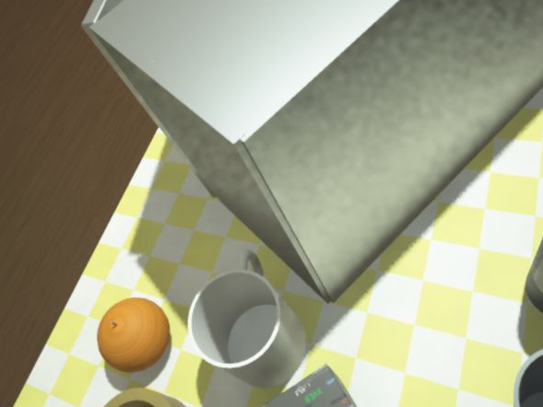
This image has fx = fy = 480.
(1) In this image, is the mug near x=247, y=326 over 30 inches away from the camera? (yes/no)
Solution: No
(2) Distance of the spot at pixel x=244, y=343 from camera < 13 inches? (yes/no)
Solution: No
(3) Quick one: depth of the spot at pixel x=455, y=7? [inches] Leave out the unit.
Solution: 13.5
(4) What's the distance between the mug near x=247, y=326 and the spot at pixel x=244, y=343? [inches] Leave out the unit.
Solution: 0.7
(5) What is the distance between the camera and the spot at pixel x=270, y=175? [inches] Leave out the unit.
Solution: 12.2
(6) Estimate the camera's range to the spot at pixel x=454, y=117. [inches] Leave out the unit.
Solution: 17.8
